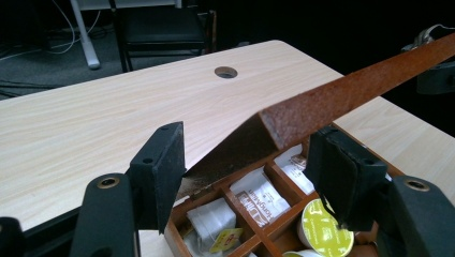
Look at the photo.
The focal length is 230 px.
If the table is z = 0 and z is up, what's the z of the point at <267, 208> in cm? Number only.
3.6

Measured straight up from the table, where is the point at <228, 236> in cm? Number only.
3.9

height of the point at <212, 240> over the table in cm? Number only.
4.4

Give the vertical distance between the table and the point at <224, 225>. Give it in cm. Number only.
4.6

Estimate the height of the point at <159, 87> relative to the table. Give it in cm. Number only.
0.0

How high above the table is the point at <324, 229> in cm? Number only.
4.7

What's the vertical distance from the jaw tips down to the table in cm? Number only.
17.2

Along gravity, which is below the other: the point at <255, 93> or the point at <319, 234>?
point at <255, 93>

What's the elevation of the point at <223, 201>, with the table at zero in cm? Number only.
4.3

